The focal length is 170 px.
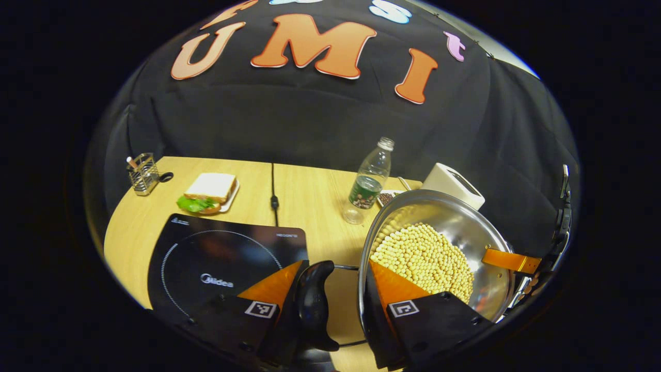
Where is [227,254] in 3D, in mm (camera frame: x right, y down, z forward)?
(-166, 123, 208)

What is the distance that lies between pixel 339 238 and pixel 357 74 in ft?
1.833

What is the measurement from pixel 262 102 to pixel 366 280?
22.67 inches

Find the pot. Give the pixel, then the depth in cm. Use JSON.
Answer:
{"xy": [439, 248], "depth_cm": 19.8}

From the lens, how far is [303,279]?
10.2 centimetres

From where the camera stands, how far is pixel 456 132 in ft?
2.019

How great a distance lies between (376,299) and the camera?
7.5 cm

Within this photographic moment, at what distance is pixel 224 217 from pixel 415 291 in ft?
1.250

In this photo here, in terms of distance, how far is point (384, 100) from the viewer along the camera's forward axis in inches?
19.45

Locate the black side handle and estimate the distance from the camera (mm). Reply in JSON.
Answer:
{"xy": [312, 305], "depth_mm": 80}

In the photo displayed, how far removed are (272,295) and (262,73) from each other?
0.591 meters

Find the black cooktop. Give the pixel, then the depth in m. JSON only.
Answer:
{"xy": [227, 258], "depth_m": 0.201}

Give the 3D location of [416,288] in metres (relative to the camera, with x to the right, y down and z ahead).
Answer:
(0.058, 0.077, 0.080)

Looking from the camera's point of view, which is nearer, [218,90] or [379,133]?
[218,90]

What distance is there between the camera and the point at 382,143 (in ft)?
0.995

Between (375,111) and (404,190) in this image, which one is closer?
(375,111)

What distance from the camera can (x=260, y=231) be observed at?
271mm

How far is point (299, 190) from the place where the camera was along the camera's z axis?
0.470 metres

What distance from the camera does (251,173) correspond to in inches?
19.18
